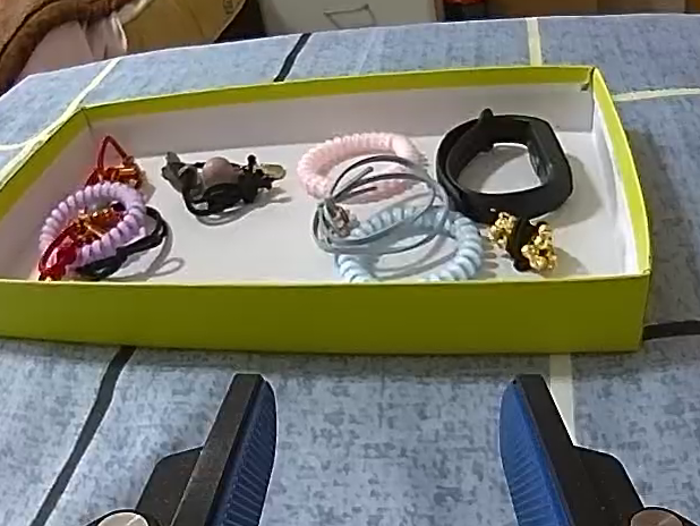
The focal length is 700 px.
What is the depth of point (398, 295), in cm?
20.6
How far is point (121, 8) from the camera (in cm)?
105.9
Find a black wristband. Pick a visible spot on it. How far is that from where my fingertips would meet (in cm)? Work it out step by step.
Where the fingertips would meet: at (388, 413), depth ≈ 12.9 cm
Black wristband: at (485, 132), depth ≈ 30.7 cm
Forward = object depth - fingertip depth = 30.7 - 12.9 = 17.8 cm
Right of the fingertips ≈ 4.5 cm
Down from the fingertips ≈ -7.6 cm
Distance = √(forward² + right² + down²) = √(17.8² + 4.5² + (-7.6)²) = 19.9 cm
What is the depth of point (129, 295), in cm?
22.5
